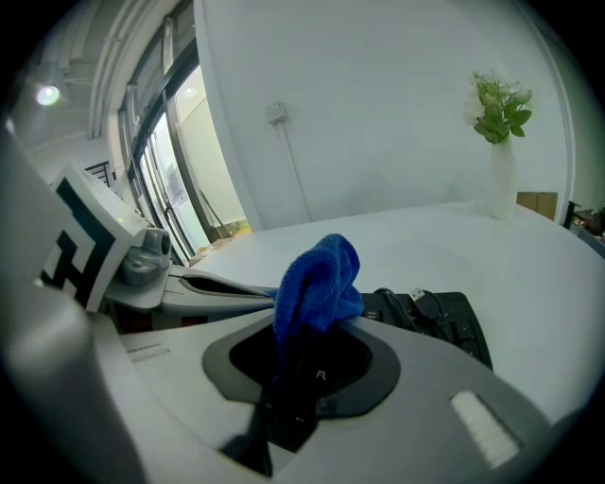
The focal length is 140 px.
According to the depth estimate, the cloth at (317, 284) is 76 mm from the camera.
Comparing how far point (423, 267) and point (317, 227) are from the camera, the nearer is point (423, 267).
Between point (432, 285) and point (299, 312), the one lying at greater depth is point (432, 285).
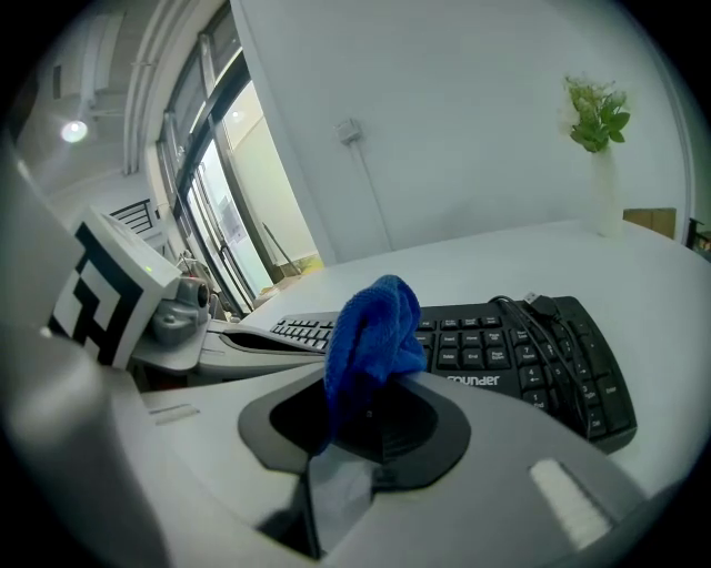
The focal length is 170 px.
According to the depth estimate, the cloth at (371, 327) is 75 mm from the camera.
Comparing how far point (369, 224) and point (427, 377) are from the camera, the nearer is point (427, 377).
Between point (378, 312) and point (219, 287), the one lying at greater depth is point (219, 287).
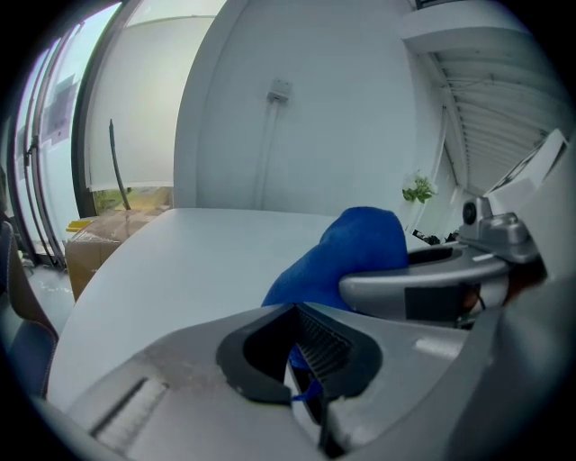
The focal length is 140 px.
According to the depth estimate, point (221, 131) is 411 mm from the camera.
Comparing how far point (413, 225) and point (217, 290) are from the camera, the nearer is point (217, 290).
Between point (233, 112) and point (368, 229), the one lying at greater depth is point (233, 112).
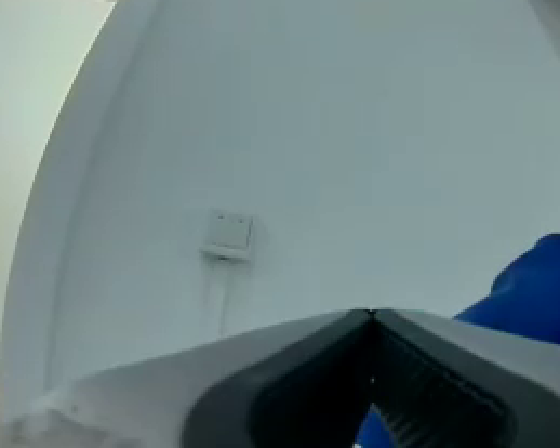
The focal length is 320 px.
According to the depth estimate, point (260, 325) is 580 mm from the camera.
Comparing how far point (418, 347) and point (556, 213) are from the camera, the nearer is point (418, 347).
